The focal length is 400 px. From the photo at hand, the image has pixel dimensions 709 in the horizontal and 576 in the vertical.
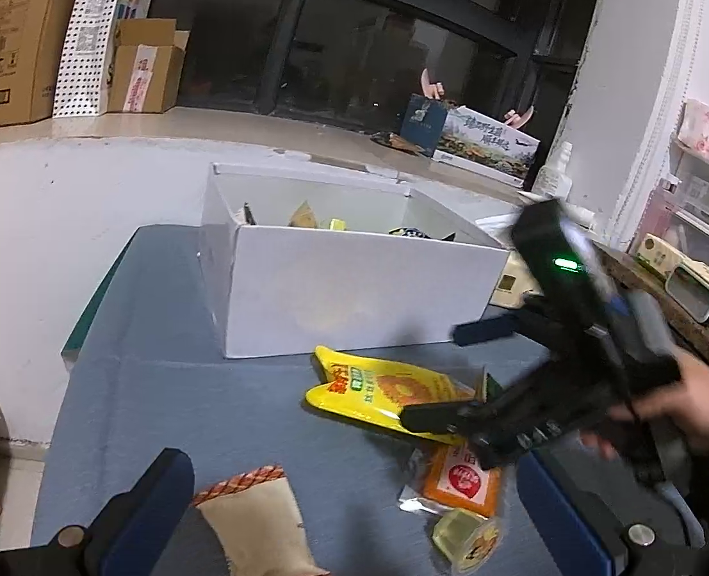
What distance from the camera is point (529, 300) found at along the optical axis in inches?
11.70

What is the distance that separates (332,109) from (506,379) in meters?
0.923

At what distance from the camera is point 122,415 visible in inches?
9.17

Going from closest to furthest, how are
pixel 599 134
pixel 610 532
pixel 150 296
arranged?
1. pixel 610 532
2. pixel 150 296
3. pixel 599 134

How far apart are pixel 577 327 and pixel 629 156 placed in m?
0.838

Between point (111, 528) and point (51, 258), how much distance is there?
2.013ft

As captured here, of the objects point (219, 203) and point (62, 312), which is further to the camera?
point (62, 312)

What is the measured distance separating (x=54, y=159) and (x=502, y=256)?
0.605 metres

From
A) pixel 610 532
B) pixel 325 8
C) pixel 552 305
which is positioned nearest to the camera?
pixel 610 532

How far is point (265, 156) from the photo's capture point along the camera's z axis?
0.529m

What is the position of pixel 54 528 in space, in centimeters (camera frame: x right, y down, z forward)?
(-17.4, 12.9, 14.3)

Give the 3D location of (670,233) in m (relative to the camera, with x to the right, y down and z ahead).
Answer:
(0.812, -0.172, 0.771)

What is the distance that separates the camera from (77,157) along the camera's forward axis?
1.432ft

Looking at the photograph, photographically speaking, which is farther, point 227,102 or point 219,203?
point 227,102

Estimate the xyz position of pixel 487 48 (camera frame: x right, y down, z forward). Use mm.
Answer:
(414, -781, 1045)

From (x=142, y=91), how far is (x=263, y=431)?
0.768 meters

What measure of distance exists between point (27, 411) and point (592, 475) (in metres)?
0.988

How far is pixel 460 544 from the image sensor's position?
0.608 feet

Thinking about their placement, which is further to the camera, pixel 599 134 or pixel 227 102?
pixel 227 102

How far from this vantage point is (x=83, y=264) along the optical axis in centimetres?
51.2

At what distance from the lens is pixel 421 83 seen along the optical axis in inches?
41.63

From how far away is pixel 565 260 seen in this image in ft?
0.531

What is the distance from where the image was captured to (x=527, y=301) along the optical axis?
296mm
